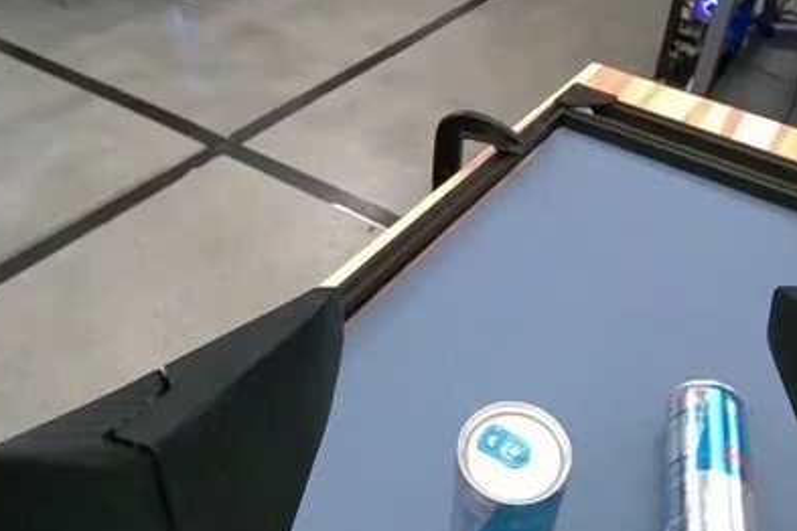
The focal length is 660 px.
How far forward is the can at (516, 448), measured from the fingertips along where the gripper points, in centimetres? Round it.
Answer:
14 cm
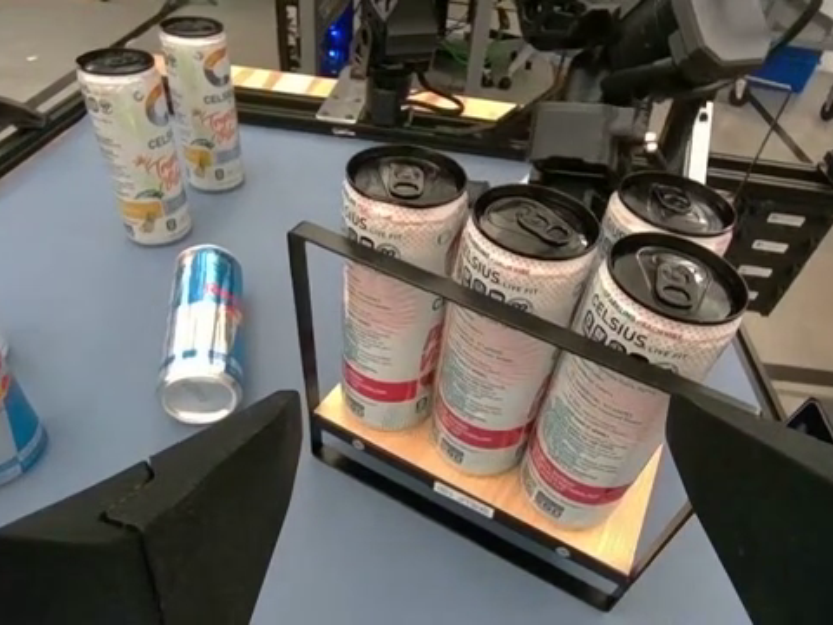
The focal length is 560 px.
How far forward is the blue can at (203, 355), measured from the fingertips along where the gripper points, in centimetres? Round it.
Answer:
23 cm
